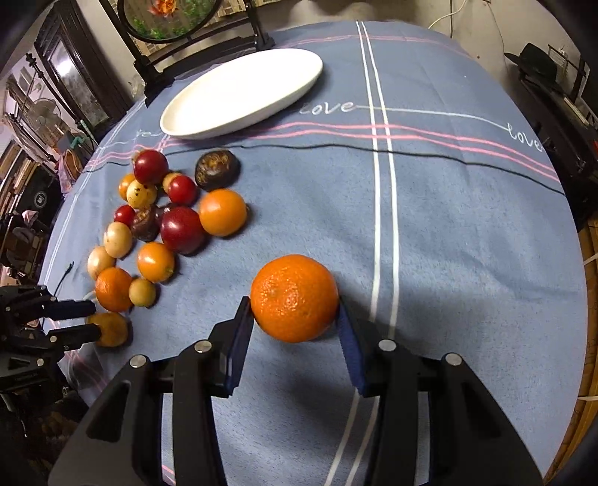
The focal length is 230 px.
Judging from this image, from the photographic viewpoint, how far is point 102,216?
263mm

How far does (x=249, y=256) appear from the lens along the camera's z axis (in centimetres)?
17.3

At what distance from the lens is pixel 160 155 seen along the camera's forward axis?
0.684ft

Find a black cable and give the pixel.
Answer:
(373, 149)

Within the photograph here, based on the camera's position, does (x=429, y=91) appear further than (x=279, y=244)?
Yes

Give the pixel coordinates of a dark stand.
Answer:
(168, 22)

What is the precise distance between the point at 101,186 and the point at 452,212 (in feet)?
1.711

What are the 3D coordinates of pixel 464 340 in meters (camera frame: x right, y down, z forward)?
(0.106, 0.061, 0.107)

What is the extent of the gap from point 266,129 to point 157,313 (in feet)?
0.729

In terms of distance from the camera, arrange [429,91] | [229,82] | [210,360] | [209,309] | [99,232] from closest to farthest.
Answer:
1. [210,360]
2. [209,309]
3. [429,91]
4. [99,232]
5. [229,82]

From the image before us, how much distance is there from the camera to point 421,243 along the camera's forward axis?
0.467 feet

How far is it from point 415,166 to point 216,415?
0.816ft

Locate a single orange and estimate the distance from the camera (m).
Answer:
(295,295), 0.100 m

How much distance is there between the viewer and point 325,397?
0.387ft

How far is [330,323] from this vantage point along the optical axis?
10.8 cm

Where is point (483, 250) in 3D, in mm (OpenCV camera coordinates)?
(135, 5, 126)

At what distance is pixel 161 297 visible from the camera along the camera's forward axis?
0.176 m

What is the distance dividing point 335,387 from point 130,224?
272 millimetres

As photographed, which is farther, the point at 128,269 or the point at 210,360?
the point at 128,269

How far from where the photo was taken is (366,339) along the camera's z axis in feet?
0.267
